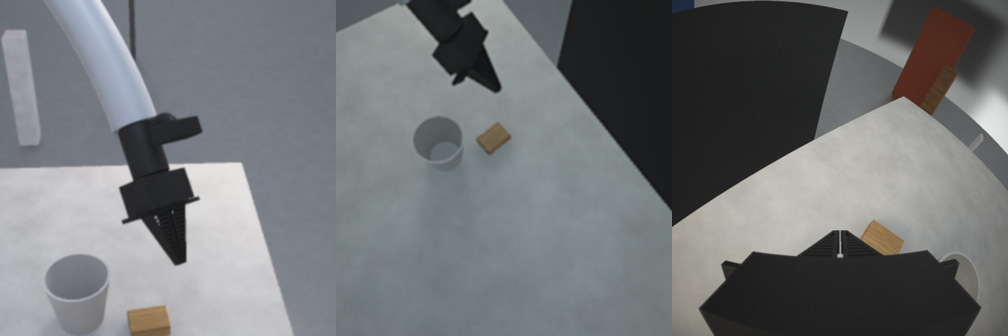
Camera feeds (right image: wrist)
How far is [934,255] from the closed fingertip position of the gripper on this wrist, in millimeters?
174

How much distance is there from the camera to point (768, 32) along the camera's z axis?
36.0cm

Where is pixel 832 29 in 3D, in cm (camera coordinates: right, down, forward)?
(-2.3, -49.6, 50.8)

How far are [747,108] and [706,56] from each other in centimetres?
23.0

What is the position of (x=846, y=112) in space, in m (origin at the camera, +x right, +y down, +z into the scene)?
(0.070, -0.573, 1.786)

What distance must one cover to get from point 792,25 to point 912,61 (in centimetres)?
222.3

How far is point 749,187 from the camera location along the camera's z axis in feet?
0.70

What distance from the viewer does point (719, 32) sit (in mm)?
261

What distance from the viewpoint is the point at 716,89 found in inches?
14.45

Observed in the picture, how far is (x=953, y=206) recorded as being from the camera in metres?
0.29

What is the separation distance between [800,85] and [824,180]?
508mm

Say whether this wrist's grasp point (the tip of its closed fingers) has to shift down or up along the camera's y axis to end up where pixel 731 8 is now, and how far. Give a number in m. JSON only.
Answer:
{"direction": "up", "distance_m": 0.420}

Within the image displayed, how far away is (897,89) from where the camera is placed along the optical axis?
93.84 inches

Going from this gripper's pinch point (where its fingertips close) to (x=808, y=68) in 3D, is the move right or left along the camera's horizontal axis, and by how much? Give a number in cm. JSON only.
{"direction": "left", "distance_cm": 11.3}

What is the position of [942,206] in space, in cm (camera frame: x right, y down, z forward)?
(18.8, 7.0, 28.4)

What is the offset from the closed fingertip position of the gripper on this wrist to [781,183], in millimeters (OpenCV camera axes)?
(-78, -38, 81)

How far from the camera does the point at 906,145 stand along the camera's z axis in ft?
1.19

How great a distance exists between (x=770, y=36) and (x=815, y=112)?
0.46m

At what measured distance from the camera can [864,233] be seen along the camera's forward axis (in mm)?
202

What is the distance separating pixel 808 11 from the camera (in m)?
0.39

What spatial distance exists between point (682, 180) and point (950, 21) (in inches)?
109.53

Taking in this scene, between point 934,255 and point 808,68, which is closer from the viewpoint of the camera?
point 934,255

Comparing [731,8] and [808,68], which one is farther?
[808,68]

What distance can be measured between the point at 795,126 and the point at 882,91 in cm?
205.7
